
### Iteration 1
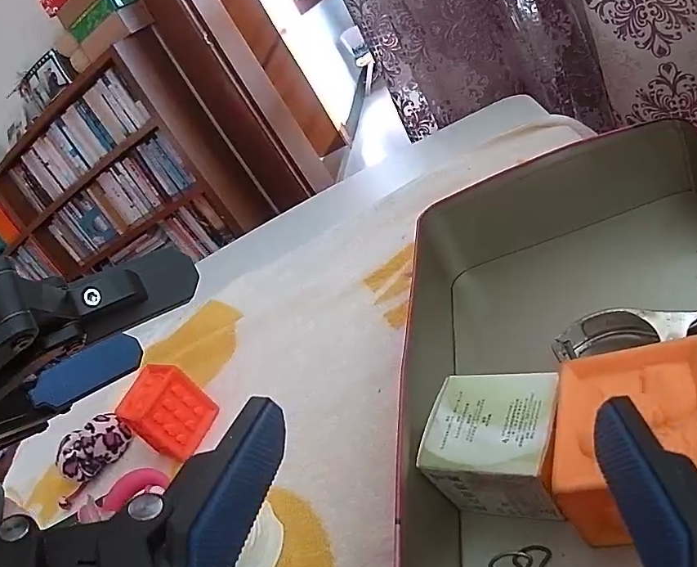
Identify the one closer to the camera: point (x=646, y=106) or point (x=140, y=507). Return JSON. {"answer": "point (x=140, y=507)"}
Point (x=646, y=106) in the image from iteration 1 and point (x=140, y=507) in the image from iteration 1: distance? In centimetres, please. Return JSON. {"answer_cm": 57.4}

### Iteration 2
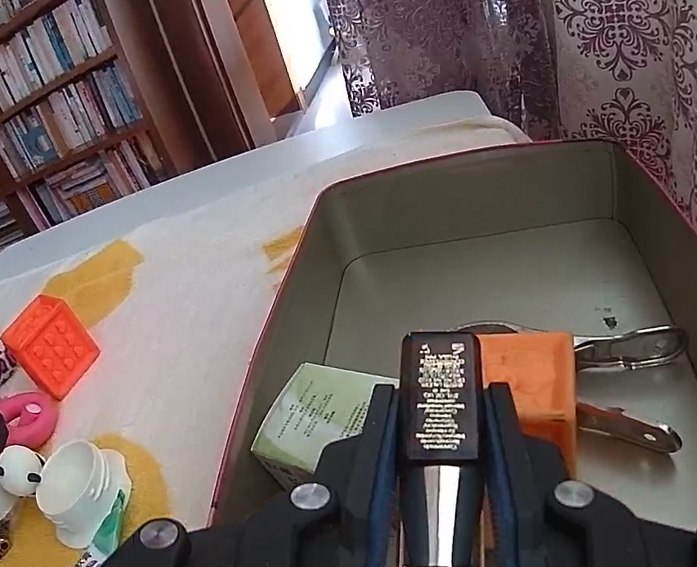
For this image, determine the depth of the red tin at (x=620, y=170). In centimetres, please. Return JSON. {"answer_cm": 24.1}
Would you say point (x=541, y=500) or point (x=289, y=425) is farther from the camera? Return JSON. {"answer": "point (x=289, y=425)"}
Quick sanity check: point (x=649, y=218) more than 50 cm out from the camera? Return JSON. {"answer": false}
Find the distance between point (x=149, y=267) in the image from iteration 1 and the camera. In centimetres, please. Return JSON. {"answer_cm": 15.1}
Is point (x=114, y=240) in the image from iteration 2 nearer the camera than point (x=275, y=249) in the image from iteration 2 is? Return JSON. {"answer": false}

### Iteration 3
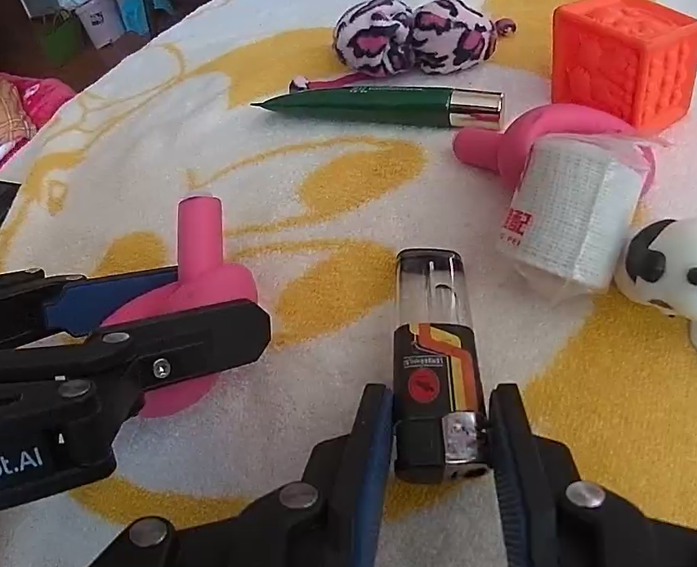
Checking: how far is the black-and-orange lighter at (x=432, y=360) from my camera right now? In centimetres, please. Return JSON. {"answer_cm": 12.8}
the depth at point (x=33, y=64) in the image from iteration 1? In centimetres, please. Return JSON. {"answer_cm": 137.5}
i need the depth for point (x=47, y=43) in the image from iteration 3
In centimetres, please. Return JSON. {"answer_cm": 252.3}
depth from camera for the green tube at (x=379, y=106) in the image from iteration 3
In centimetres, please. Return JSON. {"answer_cm": 22.6}
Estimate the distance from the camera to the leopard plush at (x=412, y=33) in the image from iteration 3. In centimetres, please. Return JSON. {"answer_cm": 23.3}
